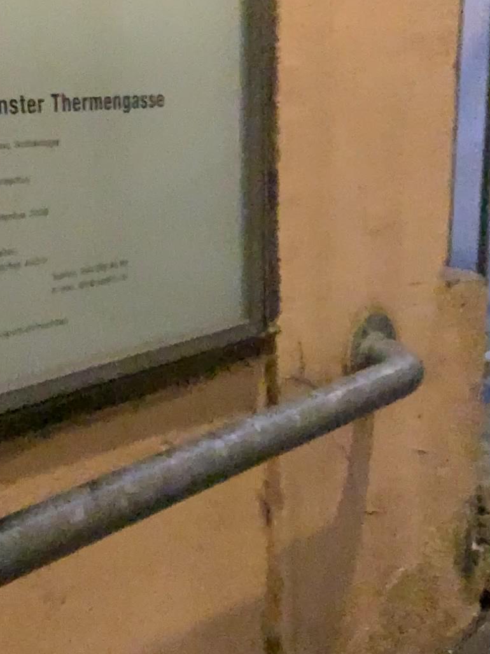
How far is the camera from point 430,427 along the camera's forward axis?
1269mm

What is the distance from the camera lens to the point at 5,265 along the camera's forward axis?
29.1 inches

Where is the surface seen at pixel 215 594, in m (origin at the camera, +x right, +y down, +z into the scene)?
(-0.03, 0.26, 1.00)

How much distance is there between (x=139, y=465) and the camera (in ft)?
2.51

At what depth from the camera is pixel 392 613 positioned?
4.11 feet

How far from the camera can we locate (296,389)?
1019mm

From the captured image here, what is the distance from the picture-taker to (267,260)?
0.96m

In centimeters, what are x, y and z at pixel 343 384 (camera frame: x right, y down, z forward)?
(10, 6, 98)

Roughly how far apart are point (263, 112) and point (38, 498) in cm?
40

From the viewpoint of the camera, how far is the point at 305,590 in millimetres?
1108

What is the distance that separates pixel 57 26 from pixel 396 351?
53cm

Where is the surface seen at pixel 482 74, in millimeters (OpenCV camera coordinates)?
(620, -660, 2658)

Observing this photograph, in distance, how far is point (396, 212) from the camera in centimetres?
112

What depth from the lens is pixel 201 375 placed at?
0.93 metres
